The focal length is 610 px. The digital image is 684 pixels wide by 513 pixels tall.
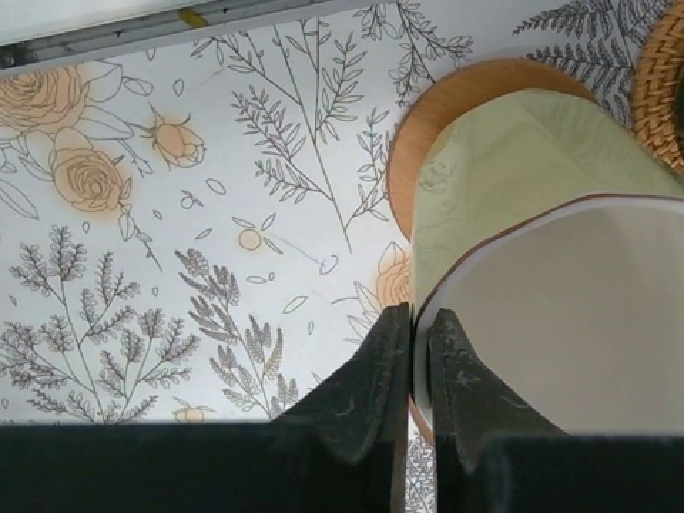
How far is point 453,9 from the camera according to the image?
21.1 cm

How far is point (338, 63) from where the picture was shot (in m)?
0.224

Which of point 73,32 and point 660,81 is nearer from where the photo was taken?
point 660,81

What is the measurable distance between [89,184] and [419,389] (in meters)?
0.181

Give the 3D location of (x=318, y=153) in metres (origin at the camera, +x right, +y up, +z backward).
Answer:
(-0.008, 0.040, -0.240)

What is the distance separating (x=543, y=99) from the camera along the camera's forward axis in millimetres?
191

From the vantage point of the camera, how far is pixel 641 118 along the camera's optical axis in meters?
0.219

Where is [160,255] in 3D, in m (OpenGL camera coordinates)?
(-0.074, 0.000, -0.266)

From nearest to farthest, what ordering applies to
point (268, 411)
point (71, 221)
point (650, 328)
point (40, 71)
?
1. point (650, 328)
2. point (40, 71)
3. point (71, 221)
4. point (268, 411)

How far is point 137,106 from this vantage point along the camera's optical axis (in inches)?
9.37

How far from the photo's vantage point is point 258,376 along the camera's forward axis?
29.1cm

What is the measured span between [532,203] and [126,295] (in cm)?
20.1

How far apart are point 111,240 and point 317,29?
12.1 centimetres

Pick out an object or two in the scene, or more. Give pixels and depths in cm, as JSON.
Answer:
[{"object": "wooden coaster", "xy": [448, 110], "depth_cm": 22.1}, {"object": "woven coaster", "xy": [677, 53], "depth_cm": 20.6}, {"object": "pale yellow mug", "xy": [592, 309], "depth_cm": 17.0}]

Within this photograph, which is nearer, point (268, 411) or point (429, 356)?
point (429, 356)

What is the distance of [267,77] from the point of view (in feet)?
0.750

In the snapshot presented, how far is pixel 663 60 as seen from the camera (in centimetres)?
20.7

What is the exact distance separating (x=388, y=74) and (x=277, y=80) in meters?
0.041
